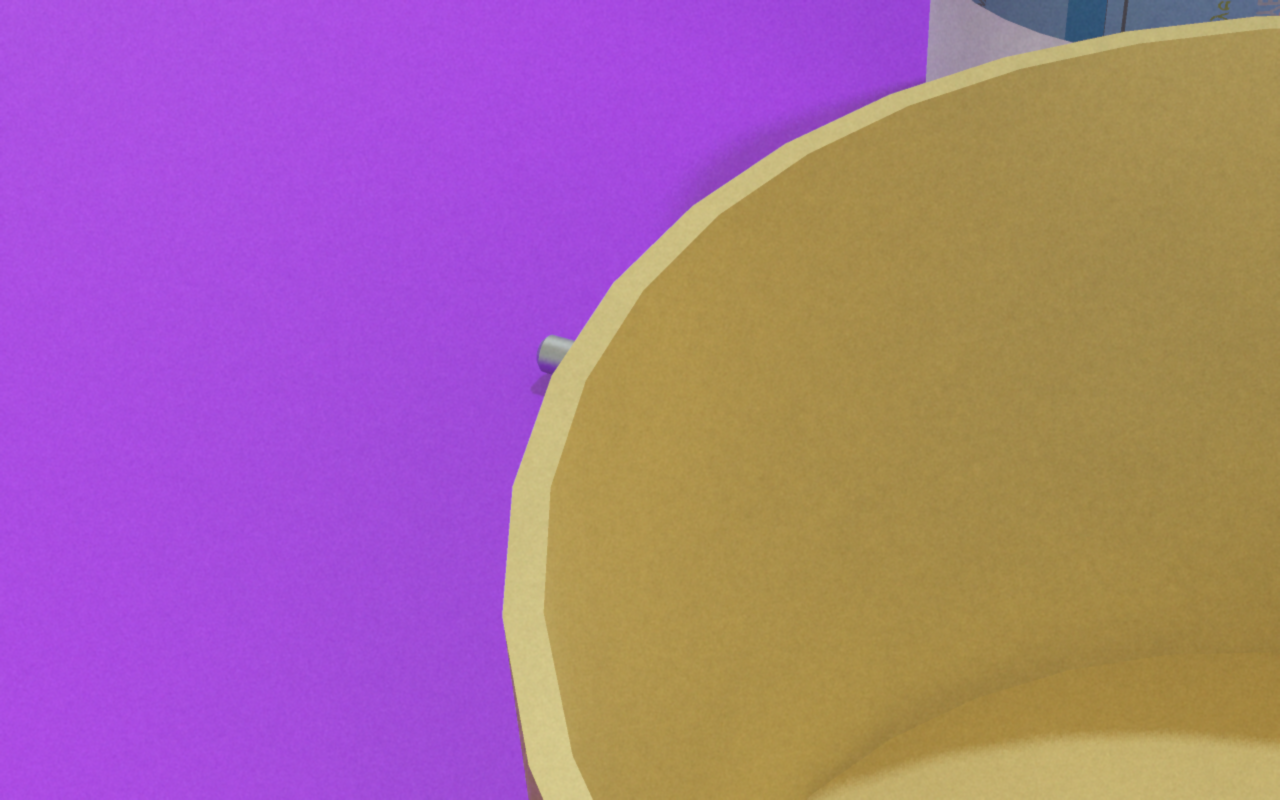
**depth from camera for the spot at (701, 231)
A rough figure will do. Write numbers in words.**
one hundred eighty-four millimetres

**depth of the spot at (1223, 308)
A rough figure will do. Write numbers in words.**
two hundred thirty-four millimetres

**Relative to the camera, is the spot at (674, 256) farther off than the spot at (1098, 617)?**
no

**camera to the spot at (1198, 525) distance pls
A rough figure will do. Write numbers in words.**
two hundred fifty-three millimetres

